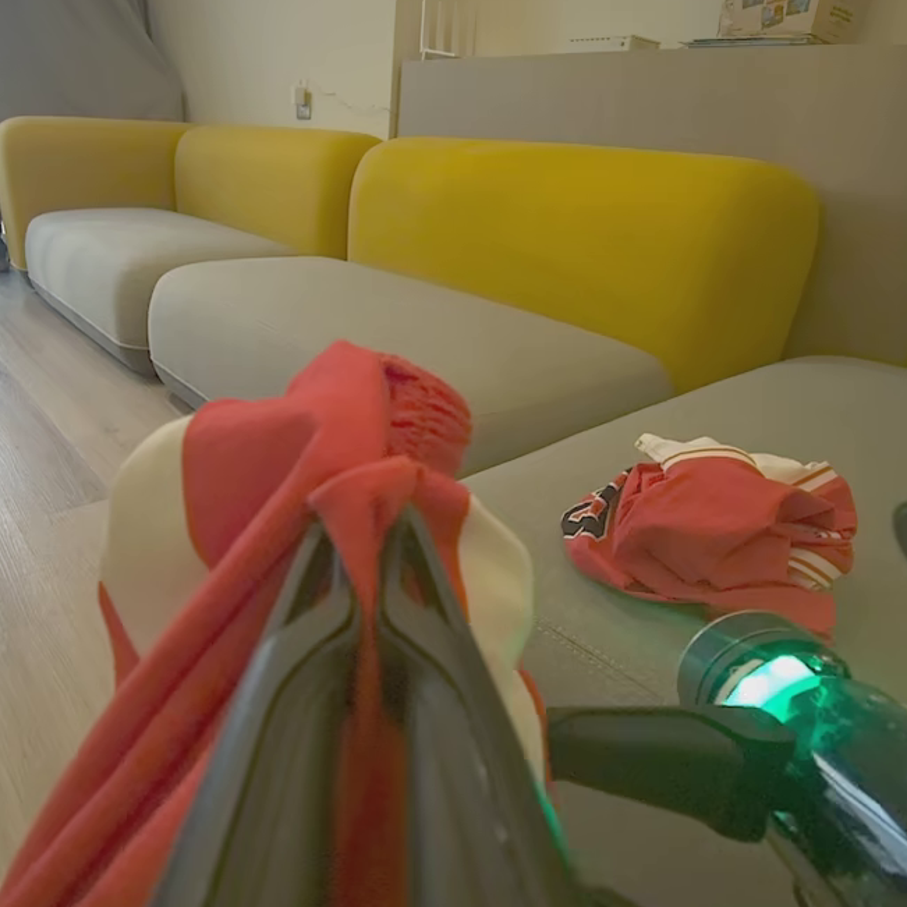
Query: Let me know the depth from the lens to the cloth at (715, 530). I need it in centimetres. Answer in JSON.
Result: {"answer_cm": 46.5}
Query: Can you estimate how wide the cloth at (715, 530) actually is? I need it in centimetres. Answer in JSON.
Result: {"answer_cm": 11.6}
